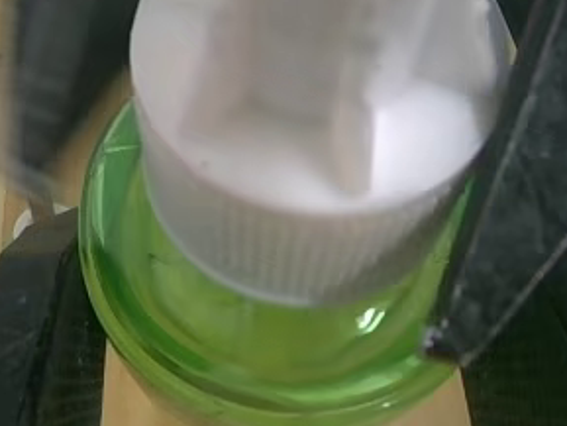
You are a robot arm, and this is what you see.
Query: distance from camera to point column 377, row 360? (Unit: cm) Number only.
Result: 7.3
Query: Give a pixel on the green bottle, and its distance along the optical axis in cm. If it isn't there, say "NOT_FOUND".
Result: column 275, row 366, 7.1 cm
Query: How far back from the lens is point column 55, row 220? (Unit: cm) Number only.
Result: 7.8
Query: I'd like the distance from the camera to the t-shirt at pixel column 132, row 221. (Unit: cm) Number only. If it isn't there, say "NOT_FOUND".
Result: NOT_FOUND
